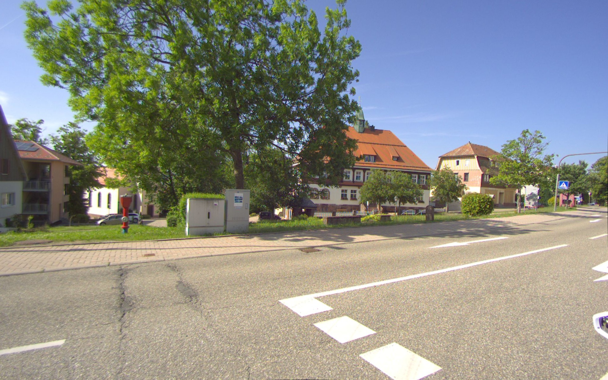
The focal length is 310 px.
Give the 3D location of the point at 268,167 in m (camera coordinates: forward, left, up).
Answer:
(15.79, 1.91, 1.22)

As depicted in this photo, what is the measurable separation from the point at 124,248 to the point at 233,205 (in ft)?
11.9

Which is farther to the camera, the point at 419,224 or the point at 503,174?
the point at 503,174

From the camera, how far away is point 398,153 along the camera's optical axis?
212 feet

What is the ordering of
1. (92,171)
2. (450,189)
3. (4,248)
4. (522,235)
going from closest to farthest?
(4,248) < (522,235) < (450,189) < (92,171)

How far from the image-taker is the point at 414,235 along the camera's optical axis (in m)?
10.5

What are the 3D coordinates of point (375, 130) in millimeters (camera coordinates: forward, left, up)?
(67662, -14916, 12949)

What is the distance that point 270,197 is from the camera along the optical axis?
4453 centimetres

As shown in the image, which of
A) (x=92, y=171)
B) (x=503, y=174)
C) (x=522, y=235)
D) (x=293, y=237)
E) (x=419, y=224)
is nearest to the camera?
(x=293, y=237)

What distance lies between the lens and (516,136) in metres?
25.3

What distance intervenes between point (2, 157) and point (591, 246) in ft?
139

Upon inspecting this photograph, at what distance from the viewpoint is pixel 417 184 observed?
51.9 meters

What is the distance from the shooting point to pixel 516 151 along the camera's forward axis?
24.2 meters

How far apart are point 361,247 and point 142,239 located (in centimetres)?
577

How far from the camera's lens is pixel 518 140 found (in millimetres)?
25827

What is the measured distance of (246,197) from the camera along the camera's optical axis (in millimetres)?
10482

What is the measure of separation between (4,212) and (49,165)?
58.5 ft

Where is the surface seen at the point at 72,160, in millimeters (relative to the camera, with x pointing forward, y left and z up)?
(58688, 44022, 5699)

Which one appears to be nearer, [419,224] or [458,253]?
[458,253]

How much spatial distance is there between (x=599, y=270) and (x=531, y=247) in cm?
236

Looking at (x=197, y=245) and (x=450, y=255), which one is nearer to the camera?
(x=450, y=255)

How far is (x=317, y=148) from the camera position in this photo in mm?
12775

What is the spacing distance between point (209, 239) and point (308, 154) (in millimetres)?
4736
